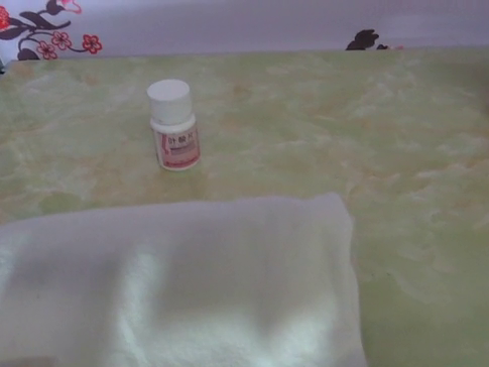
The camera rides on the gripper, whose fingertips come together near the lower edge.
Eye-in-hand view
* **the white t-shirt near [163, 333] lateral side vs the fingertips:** left
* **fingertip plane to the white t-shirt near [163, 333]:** 0.014m
